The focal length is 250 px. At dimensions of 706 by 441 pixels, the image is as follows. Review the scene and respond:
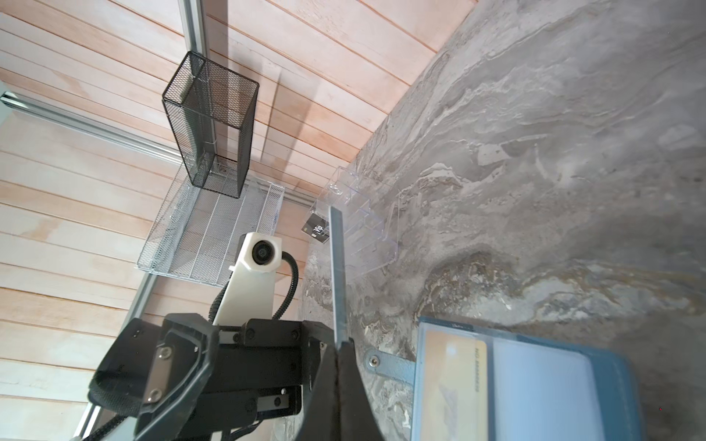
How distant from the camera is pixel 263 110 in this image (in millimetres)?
617

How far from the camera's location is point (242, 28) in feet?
1.47

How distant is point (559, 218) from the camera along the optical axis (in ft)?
0.52

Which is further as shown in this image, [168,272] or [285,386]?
[168,272]

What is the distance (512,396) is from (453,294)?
8.3 centimetres

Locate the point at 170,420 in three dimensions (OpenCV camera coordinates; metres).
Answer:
(-0.087, 0.102, 0.130)

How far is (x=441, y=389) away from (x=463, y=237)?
4.70 inches

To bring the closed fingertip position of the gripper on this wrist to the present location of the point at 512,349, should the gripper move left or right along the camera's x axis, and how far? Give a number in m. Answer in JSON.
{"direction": "right", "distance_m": 0.108}

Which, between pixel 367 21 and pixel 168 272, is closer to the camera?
pixel 367 21

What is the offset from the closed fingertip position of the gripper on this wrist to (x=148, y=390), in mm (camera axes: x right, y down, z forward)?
(-104, 42, 45)

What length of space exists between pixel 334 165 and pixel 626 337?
2.208ft

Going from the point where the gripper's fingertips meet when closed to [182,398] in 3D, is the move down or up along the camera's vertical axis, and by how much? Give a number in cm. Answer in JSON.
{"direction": "down", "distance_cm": 3.6}

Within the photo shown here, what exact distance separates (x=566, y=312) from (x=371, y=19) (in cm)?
43.0

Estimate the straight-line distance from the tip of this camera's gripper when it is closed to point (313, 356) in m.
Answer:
0.12

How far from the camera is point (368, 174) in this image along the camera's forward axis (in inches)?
19.73

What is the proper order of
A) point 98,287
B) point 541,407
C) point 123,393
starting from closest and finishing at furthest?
point 541,407 → point 123,393 → point 98,287

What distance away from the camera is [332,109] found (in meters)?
0.56

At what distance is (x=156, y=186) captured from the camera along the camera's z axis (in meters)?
0.79

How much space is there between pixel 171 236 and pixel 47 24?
0.49m

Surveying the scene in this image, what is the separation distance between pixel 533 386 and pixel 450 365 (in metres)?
0.06

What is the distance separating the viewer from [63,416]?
0.59 m

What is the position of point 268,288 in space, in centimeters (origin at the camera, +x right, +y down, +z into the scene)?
(-6.2, 6.3, 22.9)

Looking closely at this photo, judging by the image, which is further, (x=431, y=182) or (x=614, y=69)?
(x=431, y=182)

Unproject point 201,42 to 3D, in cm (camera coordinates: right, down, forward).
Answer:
(-23.9, -28.9, 44.0)

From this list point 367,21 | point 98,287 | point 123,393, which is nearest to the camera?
point 123,393

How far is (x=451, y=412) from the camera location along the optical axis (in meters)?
0.18

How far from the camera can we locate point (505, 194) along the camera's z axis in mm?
200
